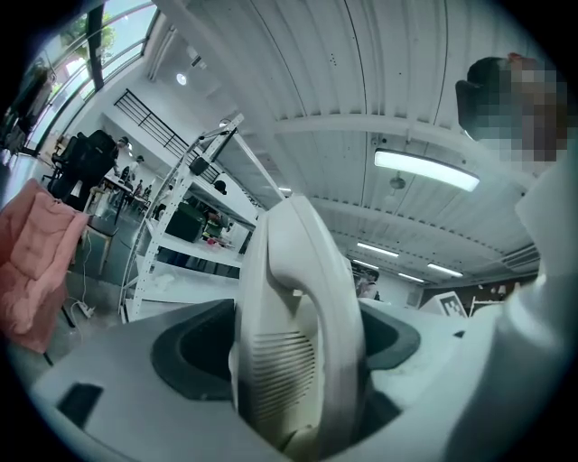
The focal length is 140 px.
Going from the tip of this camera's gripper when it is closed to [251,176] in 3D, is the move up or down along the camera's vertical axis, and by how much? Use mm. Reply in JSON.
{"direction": "up", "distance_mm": 628}

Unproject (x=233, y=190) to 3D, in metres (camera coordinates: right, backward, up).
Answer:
(-2.086, -4.700, 1.471)

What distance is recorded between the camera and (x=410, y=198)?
1816 mm

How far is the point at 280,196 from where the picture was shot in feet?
4.970

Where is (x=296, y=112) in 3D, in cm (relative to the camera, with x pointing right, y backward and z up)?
(8.6, -144.7, 155.1)

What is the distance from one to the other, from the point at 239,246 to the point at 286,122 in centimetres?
376.3

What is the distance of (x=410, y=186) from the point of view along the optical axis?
1.619 metres

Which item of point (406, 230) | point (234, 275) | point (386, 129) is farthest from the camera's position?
point (234, 275)

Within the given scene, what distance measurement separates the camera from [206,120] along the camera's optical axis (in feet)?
13.660

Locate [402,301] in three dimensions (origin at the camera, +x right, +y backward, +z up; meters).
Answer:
(4.455, -4.123, -2.839)

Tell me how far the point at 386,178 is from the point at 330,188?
44.80 inches

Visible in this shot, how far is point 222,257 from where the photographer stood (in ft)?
3.481

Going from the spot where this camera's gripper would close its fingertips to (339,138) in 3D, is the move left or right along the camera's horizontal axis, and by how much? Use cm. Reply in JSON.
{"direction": "right", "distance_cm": 65.4}

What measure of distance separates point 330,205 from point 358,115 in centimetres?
207.9

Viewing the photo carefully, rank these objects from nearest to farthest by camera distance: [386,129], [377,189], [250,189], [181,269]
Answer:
[386,129]
[181,269]
[250,189]
[377,189]

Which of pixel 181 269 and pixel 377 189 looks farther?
pixel 377 189

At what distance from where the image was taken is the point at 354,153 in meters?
1.685

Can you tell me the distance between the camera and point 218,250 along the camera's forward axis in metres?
1.281

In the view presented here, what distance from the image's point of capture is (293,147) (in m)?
2.076

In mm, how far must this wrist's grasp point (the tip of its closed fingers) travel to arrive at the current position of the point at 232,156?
1361

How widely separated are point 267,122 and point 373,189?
2037 mm

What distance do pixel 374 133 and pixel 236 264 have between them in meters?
2.104

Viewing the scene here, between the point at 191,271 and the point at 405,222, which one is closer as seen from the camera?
the point at 191,271

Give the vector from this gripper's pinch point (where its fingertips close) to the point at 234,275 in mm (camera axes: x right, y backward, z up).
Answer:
(-1510, -3313, -1168)

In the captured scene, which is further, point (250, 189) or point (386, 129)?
point (250, 189)

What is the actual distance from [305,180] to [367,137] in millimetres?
1582

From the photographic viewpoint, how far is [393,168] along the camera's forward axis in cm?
119.6
